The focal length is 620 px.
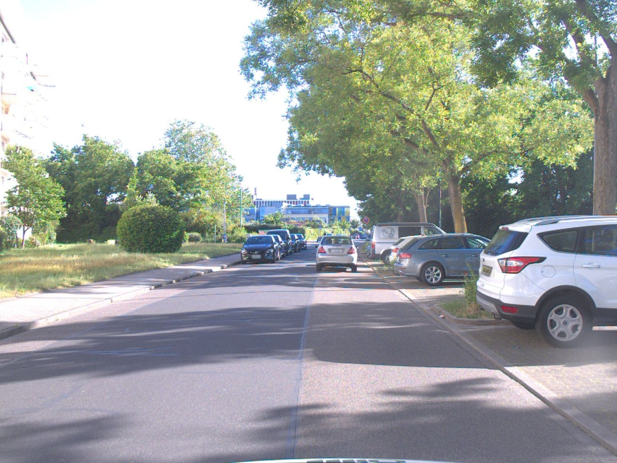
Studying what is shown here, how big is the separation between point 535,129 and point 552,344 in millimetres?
16076

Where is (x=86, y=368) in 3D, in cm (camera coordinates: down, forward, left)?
(145, 698, 246)

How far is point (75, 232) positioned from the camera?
78654 millimetres

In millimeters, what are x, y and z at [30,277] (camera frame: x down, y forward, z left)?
(1165, 16753, 7401)

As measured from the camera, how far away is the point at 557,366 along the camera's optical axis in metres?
7.13

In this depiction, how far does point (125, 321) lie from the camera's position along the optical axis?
425 inches

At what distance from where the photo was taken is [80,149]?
7703 centimetres

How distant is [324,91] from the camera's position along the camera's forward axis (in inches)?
1072

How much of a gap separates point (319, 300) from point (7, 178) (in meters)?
47.6

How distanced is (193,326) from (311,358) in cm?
311

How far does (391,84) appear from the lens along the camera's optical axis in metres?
20.0

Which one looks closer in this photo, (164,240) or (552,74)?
(552,74)

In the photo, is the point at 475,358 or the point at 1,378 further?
the point at 475,358

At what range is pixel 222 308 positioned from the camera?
12.4 metres

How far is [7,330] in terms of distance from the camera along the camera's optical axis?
9909 mm

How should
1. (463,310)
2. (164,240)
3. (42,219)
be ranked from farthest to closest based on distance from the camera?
(42,219) > (164,240) > (463,310)

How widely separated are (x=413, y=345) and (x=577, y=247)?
8.39ft

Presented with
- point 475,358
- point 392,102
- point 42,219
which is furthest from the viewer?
point 42,219

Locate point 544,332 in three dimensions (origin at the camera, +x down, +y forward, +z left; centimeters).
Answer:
(129, 832, -317)

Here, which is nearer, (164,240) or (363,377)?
(363,377)

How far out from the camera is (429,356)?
7728 mm

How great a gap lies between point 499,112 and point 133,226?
20.8 metres

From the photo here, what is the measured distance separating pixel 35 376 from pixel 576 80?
9.17 m
